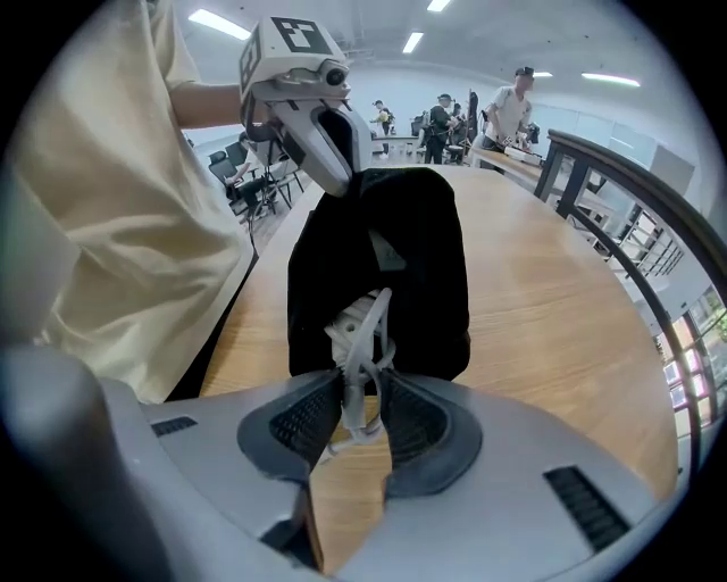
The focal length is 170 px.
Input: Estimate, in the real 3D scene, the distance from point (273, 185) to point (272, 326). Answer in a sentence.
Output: distance from point (273, 185) to point (272, 326) is roughly 246 cm
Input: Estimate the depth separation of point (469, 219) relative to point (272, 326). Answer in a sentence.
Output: The distance from the camera to point (469, 219) exceeds that to point (272, 326) by 12 cm.
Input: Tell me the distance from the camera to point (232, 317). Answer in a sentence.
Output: In this image, the depth of point (232, 317) is roughly 20 cm.
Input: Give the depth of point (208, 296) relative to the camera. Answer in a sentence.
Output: The camera depth at point (208, 296) is 19 cm.
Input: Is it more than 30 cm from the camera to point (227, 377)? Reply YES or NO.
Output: NO
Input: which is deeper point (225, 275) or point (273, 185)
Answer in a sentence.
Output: From the camera's viewpoint, the farther of point (225, 275) and point (273, 185) is point (273, 185).
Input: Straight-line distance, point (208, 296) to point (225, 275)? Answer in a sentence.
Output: Between point (208, 296) and point (225, 275), the distance is 4 cm.
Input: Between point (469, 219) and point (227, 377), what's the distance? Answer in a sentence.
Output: The distance separating point (469, 219) and point (227, 377) is roughly 47 cm.
